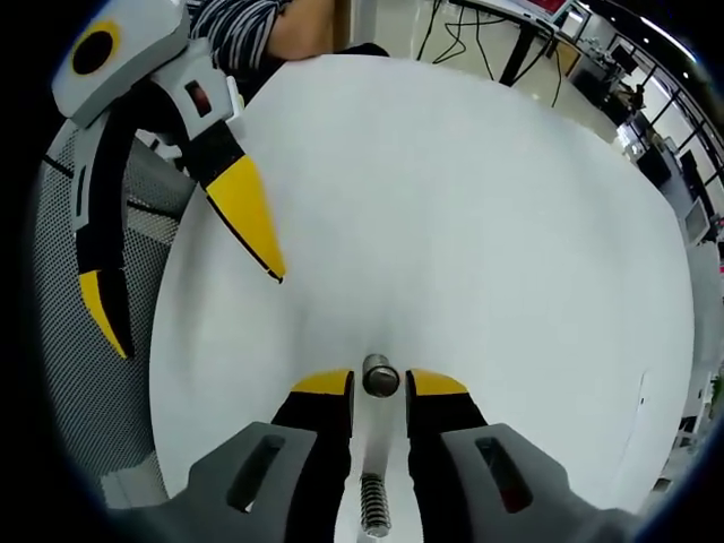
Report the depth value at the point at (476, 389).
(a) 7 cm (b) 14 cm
b
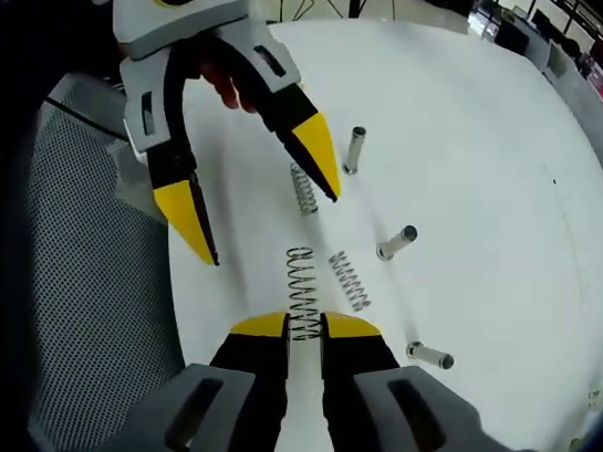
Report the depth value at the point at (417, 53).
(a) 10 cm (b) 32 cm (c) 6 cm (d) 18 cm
b
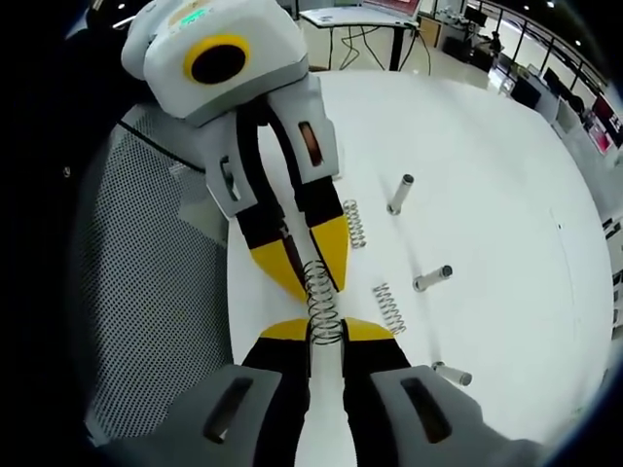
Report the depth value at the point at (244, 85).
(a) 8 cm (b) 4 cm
a
